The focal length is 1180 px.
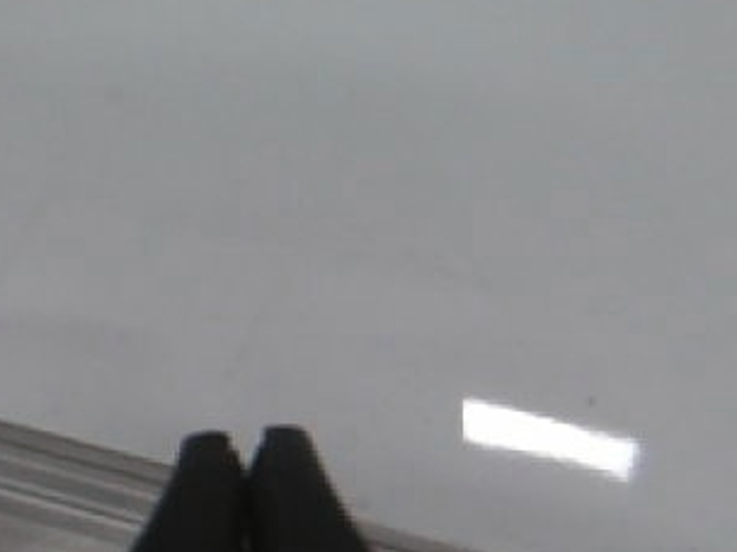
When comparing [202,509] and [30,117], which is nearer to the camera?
[202,509]

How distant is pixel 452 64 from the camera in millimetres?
165

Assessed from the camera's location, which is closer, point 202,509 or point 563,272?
point 202,509

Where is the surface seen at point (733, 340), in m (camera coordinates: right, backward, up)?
(0.048, -0.164, -0.008)

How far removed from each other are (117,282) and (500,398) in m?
0.055

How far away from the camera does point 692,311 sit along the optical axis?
164 mm

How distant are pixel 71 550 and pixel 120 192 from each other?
50 millimetres

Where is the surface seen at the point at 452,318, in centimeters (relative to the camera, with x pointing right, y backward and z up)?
(1.1, -16.5, -0.6)

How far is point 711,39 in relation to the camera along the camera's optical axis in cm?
16.4

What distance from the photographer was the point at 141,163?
0.543ft

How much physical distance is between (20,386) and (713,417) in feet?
0.309

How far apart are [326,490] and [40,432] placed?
0.079 metres

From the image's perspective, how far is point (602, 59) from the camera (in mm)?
164

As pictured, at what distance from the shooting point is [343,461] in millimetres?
165

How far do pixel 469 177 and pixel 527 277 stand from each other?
0.016 metres

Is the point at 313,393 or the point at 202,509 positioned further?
the point at 313,393

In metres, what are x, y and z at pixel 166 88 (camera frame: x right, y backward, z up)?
(-0.029, -0.166, 0.027)

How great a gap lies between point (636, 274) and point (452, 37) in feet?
0.133

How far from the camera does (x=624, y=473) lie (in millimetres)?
164

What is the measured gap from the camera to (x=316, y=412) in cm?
16.5

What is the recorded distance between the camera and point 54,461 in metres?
0.165
